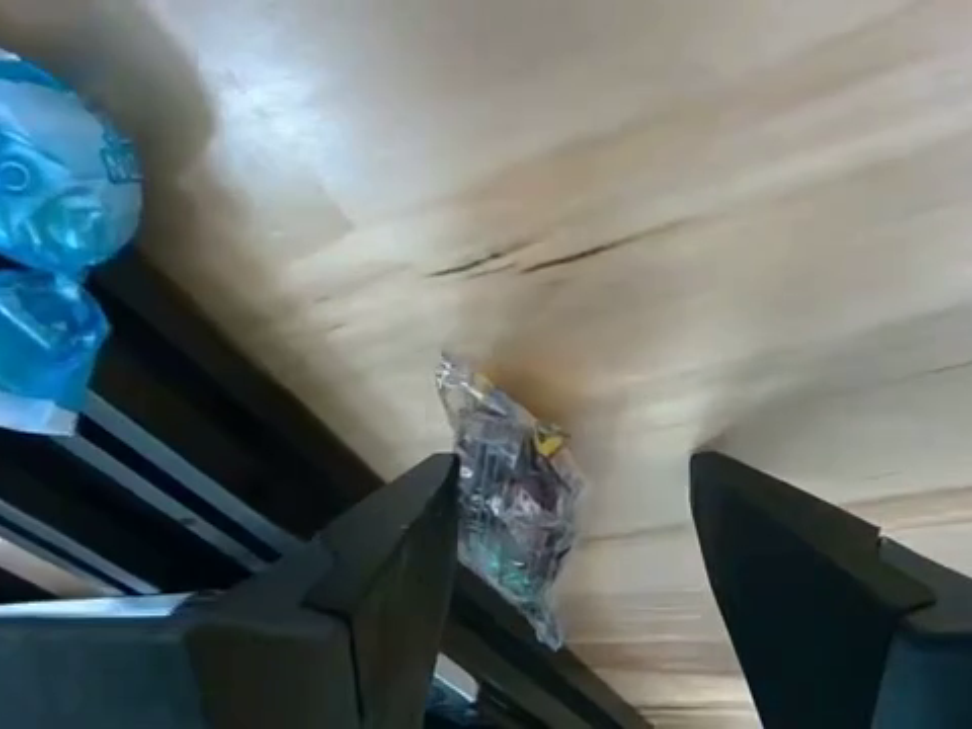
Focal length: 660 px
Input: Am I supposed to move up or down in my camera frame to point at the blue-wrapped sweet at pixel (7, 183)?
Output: up
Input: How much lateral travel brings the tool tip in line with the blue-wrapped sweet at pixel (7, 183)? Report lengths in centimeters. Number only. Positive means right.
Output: -6.6
